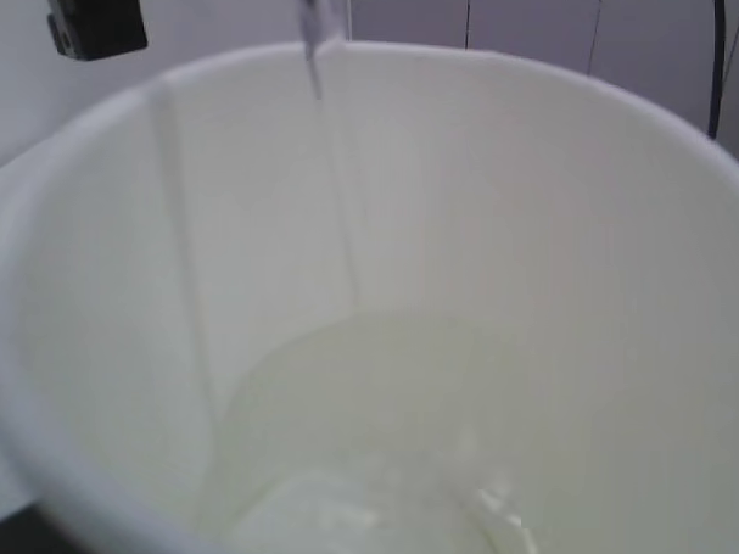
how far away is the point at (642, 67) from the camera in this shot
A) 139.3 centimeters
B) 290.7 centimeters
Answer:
A)
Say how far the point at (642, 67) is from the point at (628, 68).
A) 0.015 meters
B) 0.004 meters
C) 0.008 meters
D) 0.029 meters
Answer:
D)
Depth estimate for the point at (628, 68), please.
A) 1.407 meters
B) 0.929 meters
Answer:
A)
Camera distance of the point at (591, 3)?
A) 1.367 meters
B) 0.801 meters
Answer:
A)
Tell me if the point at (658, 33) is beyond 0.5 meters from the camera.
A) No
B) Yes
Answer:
B)
